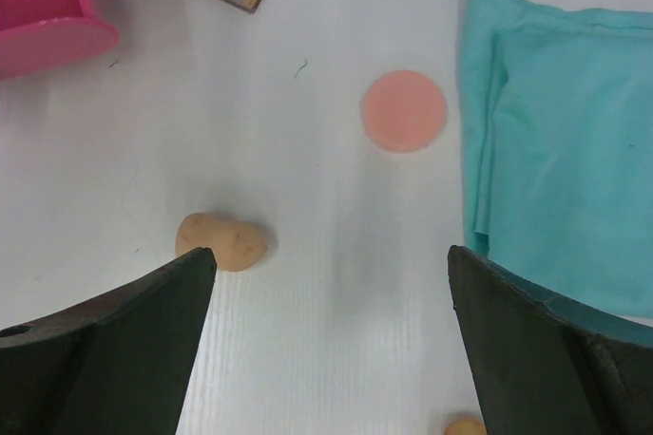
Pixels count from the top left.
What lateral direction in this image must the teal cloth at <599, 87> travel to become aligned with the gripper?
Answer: Left.
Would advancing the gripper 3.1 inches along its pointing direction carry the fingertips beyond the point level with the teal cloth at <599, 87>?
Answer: No.
